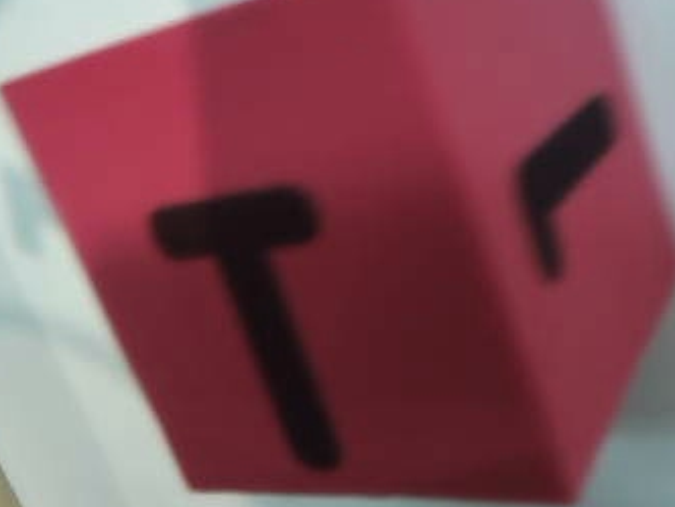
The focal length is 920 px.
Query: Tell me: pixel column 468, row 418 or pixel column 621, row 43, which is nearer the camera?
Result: pixel column 468, row 418
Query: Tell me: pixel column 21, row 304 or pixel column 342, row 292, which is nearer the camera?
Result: pixel column 342, row 292
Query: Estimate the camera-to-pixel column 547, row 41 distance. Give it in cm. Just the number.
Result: 9.3
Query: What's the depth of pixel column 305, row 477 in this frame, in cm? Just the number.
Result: 9.7
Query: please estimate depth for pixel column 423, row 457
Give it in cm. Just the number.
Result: 8.8
